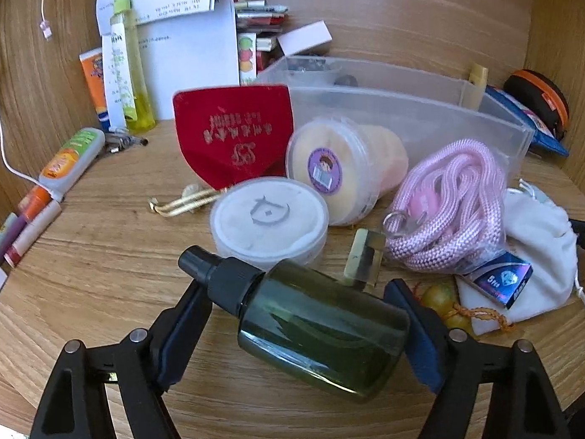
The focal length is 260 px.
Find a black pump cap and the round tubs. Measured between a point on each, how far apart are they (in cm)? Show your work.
Black pump cap: pixel (219, 275), depth ≈ 9.2 cm
Round tubs: pixel (270, 220), depth ≈ 13.3 cm
Difference in the image plane ≈ 2.5 cm
Depth difference = 13.3 - 9.2 = 4.1 cm
Total distance = √(difference in the image plane² + depth difference²) = √(2.5² + 4.1²) = 4.8 cm
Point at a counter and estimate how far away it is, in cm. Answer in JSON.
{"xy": [110, 258], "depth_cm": 14.3}
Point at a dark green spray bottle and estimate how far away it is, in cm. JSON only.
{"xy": [320, 321], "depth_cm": 7.5}
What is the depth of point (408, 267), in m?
0.14
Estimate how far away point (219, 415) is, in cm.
8.4
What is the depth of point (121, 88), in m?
0.24
